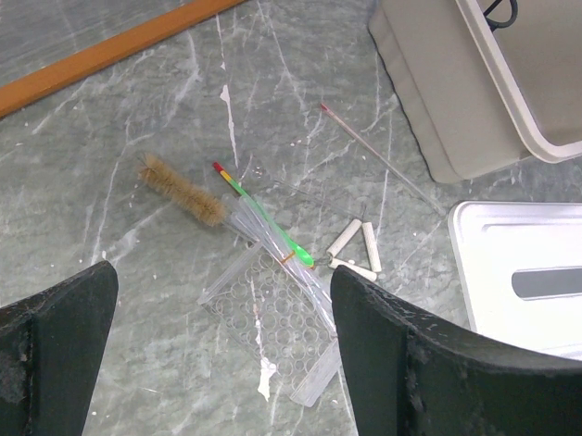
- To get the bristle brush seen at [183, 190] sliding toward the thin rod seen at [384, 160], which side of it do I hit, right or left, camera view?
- left
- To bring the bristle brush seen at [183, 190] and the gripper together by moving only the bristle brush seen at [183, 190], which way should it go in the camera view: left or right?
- right
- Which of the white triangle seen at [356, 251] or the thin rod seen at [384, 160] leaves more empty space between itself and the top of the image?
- the white triangle
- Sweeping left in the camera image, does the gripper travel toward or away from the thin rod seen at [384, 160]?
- away from
